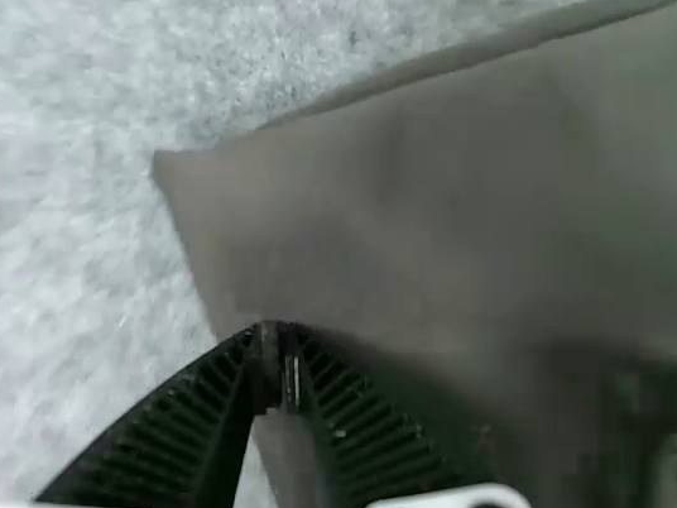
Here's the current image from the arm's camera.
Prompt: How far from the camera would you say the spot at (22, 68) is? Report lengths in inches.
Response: Roughly 4.8 inches from the viewpoint.

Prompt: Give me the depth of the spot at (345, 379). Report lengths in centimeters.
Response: I'd estimate 11.0 centimeters.

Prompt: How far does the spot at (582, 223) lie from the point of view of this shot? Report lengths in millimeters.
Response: Roughly 133 millimeters.

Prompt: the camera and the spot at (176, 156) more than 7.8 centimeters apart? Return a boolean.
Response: True

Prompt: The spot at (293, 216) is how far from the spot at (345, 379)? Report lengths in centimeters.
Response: Close to 4.1 centimeters.

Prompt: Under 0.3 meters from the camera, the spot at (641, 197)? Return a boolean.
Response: True

